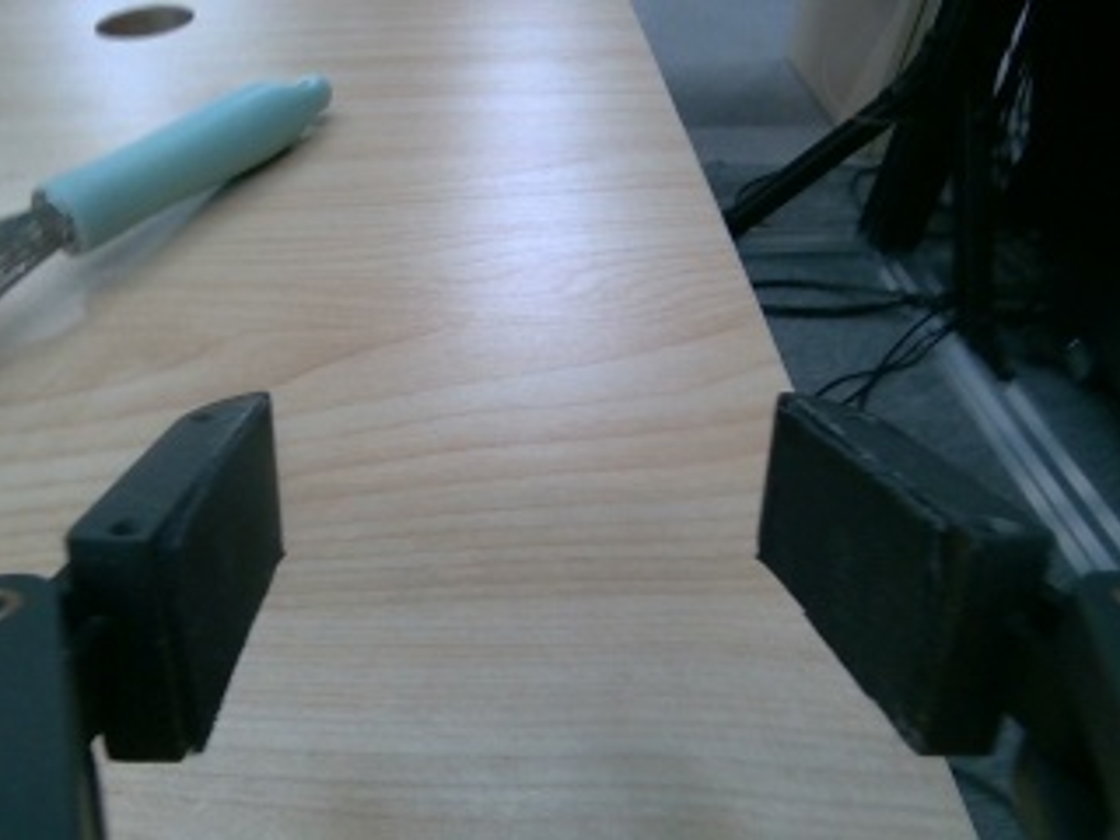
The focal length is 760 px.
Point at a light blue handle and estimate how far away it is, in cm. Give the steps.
Location: (229, 134)
Endpoints: (172, 123), (205, 188)
Size in the image = sqrt((205 - 172)^2 + (188 - 123)^2) = 73 px
Real size: about 2.3 cm
Distance from the camera = focal length * real size / size in the image = 760 * 2.3 / 73 = 23.9 cm
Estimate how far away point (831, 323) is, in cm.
130.3
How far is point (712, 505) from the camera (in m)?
0.165
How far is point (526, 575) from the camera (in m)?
0.155
